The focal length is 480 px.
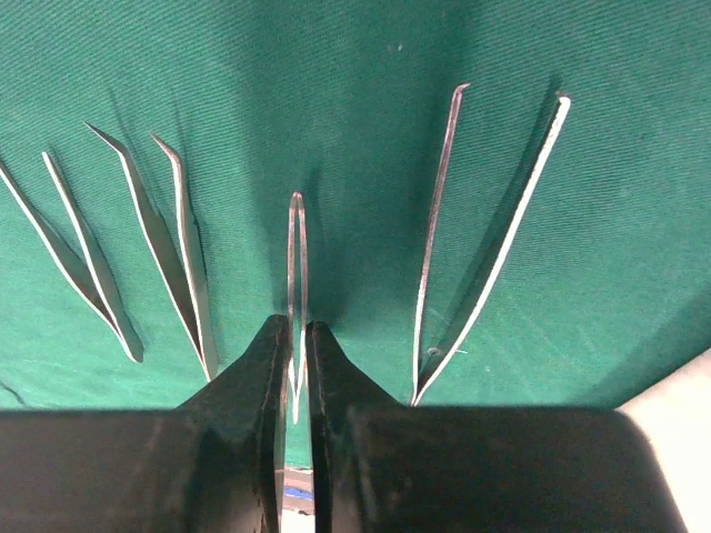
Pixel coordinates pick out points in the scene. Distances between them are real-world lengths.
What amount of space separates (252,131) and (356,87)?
0.024 meters

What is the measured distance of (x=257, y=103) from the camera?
92 millimetres

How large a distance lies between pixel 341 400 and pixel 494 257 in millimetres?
53

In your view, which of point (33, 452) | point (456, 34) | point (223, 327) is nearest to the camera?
point (33, 452)

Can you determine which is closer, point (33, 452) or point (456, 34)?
point (33, 452)

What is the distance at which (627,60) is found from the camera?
0.080 metres

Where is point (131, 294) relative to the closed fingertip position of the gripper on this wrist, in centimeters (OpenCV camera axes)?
(-5.7, -1.0, 0.6)

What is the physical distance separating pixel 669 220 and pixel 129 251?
0.437 feet

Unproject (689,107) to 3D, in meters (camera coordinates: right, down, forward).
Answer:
(0.055, -0.026, 0.085)

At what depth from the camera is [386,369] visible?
6.52 inches

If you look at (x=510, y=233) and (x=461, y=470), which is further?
(x=510, y=233)

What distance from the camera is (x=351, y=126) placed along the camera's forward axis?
94 mm

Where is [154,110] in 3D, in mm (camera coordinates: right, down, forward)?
(-42, -33, 98)

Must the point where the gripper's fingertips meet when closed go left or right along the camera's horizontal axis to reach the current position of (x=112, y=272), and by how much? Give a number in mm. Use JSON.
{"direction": "left", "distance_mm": 59}

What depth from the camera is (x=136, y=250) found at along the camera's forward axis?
135 millimetres

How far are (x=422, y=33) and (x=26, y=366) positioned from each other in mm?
237

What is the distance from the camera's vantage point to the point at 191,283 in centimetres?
13.2

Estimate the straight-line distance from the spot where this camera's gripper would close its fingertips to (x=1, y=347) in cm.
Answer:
15.6

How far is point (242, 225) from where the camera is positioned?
0.392 ft

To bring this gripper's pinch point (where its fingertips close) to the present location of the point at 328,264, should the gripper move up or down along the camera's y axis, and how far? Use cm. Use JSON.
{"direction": "up", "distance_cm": 2.0}

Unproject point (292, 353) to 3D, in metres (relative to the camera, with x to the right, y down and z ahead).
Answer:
(-0.016, 0.022, 0.119)

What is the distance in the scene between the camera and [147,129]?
10.1 centimetres

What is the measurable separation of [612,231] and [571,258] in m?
0.011

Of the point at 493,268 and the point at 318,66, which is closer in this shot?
the point at 318,66

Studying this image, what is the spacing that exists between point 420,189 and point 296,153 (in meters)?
0.027

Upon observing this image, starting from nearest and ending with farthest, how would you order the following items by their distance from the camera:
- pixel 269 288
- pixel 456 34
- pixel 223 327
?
pixel 456 34
pixel 269 288
pixel 223 327

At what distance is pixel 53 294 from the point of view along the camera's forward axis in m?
0.162
